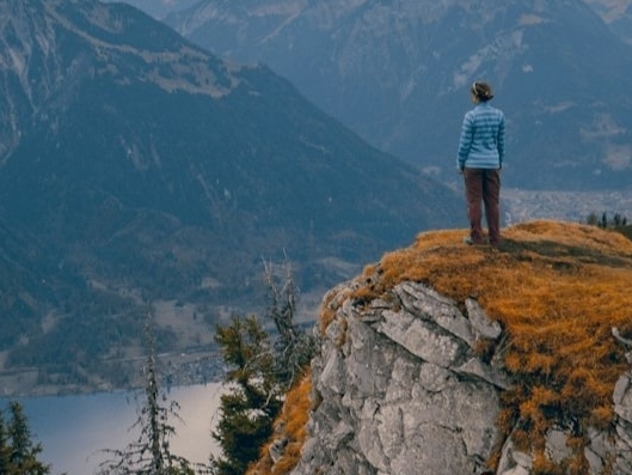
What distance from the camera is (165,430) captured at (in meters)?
43.8

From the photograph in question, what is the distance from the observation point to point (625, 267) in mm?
26352

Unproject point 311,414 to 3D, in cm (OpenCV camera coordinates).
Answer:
(-13, 462, 2809)

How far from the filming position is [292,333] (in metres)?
49.2

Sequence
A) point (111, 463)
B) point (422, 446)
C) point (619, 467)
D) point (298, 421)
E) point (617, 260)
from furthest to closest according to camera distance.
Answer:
point (111, 463) → point (298, 421) → point (617, 260) → point (422, 446) → point (619, 467)

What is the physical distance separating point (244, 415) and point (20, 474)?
9.32 metres

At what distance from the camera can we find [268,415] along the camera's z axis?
4402cm

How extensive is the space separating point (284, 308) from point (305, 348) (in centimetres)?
497

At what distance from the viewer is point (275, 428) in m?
37.0

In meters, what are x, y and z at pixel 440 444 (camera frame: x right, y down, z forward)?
(2.61, 4.36, 22.85)

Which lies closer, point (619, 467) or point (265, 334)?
point (619, 467)

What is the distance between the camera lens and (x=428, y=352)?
23700 millimetres

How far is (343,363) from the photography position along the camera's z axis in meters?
26.1

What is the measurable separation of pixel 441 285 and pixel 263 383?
23.7m

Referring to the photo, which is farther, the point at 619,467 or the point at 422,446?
the point at 422,446

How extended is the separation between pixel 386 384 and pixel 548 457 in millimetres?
4920

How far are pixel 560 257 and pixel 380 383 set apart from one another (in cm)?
575

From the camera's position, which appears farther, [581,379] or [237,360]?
[237,360]

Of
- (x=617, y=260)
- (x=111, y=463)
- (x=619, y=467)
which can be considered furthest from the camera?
(x=111, y=463)

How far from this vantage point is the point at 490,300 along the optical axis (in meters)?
23.6

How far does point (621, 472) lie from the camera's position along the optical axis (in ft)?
63.8

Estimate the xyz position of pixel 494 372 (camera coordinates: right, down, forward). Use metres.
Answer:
(3.69, 2.81, 22.56)

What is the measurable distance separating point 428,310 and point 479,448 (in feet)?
11.1
